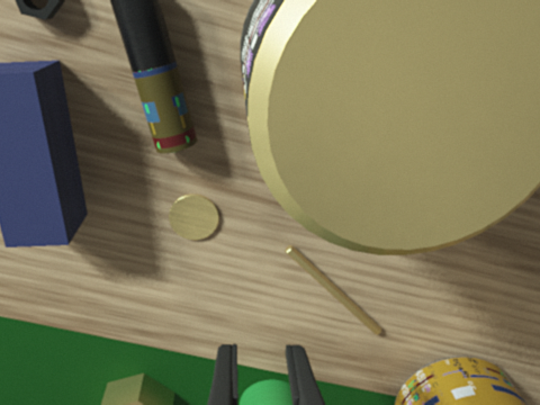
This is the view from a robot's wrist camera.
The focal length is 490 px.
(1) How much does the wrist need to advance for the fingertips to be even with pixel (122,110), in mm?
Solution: 75 mm
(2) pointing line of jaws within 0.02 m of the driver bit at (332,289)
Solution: no
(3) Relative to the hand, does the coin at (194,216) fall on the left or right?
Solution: left
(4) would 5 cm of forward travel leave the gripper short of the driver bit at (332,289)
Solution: yes
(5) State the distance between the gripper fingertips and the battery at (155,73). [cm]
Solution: 11.1 cm
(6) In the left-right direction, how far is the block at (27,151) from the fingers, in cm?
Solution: 8.9 cm left
